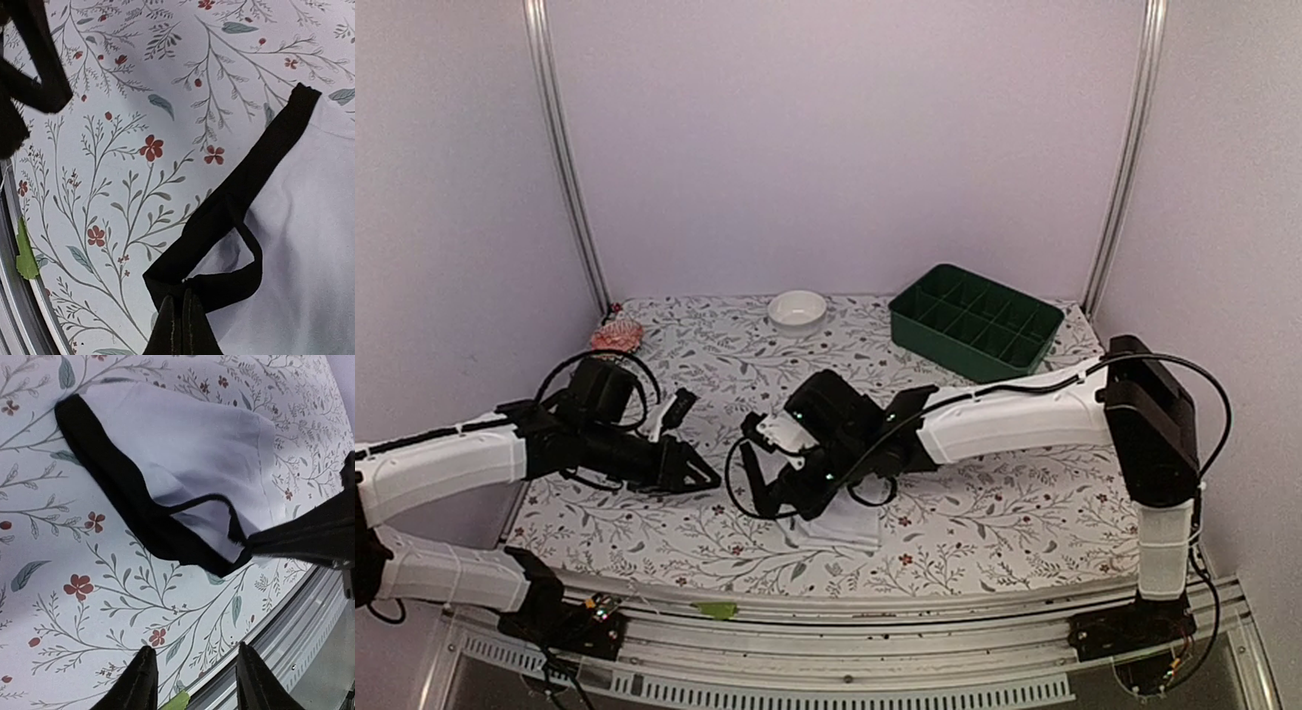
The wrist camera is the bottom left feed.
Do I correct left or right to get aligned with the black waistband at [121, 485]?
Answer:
left
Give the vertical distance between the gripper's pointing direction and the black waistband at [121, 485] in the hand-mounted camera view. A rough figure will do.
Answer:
up by 43 millimetres
